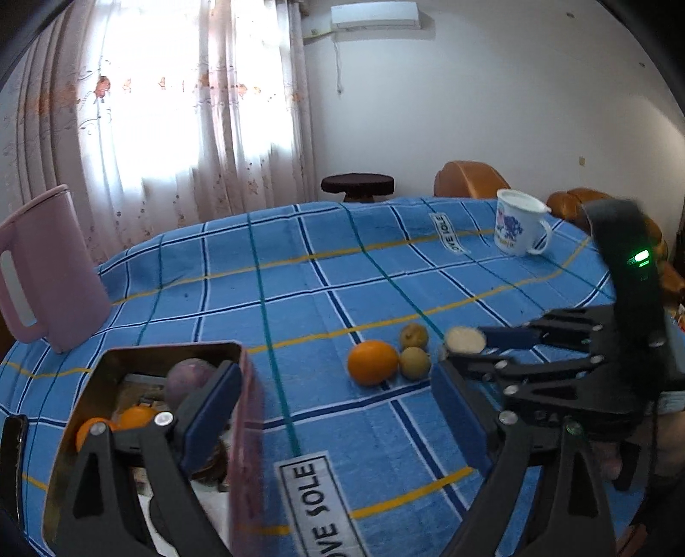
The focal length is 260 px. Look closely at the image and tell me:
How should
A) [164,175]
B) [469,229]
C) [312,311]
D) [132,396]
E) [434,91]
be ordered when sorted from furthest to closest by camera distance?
[434,91] → [164,175] → [469,229] → [312,311] → [132,396]

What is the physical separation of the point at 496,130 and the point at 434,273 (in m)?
2.439

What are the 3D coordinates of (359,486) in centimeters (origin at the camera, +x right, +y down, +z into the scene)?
(1.5, 11.5, 12.5)

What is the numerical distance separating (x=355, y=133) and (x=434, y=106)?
0.803 metres

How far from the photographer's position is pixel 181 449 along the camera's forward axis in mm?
60

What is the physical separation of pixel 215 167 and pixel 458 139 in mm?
2039

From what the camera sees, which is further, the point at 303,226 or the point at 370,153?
the point at 370,153

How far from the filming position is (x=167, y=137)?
0.851 metres

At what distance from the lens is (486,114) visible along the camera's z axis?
1664 mm

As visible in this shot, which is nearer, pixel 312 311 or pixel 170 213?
pixel 312 311

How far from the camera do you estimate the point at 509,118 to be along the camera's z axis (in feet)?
5.269

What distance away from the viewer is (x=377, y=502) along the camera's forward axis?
0.115m

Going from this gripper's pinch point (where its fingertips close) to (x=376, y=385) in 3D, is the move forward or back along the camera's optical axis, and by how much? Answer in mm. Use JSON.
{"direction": "forward", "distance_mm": 61}

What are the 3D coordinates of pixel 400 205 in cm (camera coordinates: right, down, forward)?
(11.1, -14.8, 41.4)

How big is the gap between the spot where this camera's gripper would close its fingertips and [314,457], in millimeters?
73

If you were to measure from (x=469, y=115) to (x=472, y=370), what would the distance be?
2557mm

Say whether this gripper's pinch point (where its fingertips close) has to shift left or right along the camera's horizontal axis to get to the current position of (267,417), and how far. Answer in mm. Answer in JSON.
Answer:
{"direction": "left", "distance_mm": 49}

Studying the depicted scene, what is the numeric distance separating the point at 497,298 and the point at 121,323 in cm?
48.5

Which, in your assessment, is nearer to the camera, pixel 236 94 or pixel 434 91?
pixel 236 94

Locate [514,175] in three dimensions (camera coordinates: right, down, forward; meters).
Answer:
(1.719, -1.129, 1.877)

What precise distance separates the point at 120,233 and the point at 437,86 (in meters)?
2.554

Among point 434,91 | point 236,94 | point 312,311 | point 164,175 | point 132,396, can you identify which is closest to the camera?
point 132,396

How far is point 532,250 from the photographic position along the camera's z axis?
35.4cm

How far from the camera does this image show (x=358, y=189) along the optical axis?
1.900 meters

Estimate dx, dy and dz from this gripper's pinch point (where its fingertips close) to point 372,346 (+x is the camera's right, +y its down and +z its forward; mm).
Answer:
(28, 5, 60)

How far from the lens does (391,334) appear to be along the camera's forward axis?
239 mm

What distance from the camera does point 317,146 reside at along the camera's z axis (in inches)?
88.44
